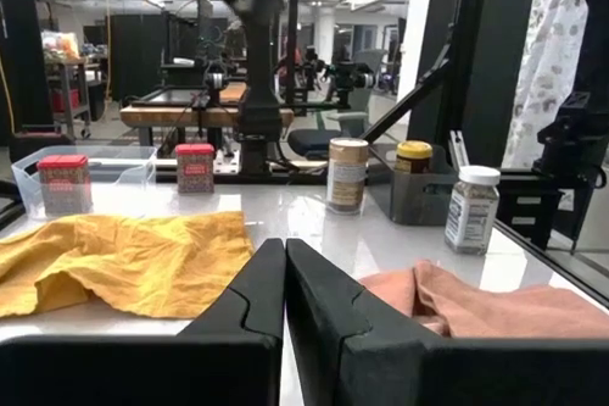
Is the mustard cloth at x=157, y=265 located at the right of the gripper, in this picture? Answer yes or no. No
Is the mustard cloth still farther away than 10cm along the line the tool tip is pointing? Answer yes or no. Yes
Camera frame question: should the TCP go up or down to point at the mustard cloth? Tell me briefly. Nudge it down.
